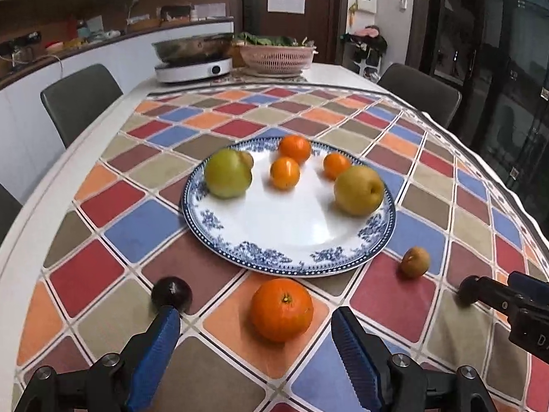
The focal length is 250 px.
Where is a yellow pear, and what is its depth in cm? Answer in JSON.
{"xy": [359, 190], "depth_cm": 20.9}
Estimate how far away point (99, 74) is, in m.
0.634
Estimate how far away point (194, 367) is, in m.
0.149
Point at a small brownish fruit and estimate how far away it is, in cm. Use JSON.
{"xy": [414, 262], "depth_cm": 18.0}
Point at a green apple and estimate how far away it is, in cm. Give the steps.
Location: (227, 173)
Opposite edges: (204, 171), (252, 175)
Size in pixels = √((252 − 204)² + (175 − 171)²) = 48 px
Actual size ≈ 4.6 cm
Distance = focal length × actual size / size in pixels = 250 × 4.6 / 48 = 24.0 cm
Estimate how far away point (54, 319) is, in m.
0.163
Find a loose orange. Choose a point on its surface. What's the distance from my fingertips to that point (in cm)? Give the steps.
Where the fingertips would meet: pixel (255, 310), depth ≈ 13.1 cm
Loose orange: pixel (281, 309), depth ≈ 14.5 cm
Forward = object depth − fingertip depth = 14.5 − 13.1 = 1.4 cm
Right of the fingertips ≈ 1.6 cm
Down from the fingertips ≈ 0.3 cm
Distance = √(forward² + right² + down²) = √(1.4² + 1.6² + 0.3²) = 2.1 cm
